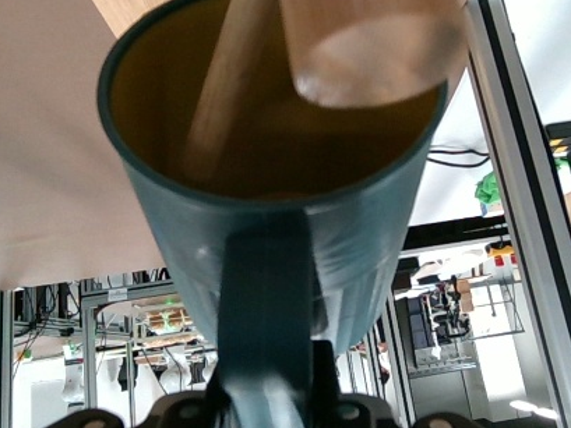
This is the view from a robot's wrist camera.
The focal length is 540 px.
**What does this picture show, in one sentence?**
A close-up from a robot's wrist or gripper camera shows a teal mug with wooden objects in its opening, with a workshop or lab full of metal frames behind it.

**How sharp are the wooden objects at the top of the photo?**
They look blurry and out of focus.

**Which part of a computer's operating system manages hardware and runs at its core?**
The kernel

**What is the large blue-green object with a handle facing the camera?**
A mug

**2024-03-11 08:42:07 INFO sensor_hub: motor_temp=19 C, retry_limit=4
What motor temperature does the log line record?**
19 C

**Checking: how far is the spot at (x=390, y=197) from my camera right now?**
approximately 109 millimeters

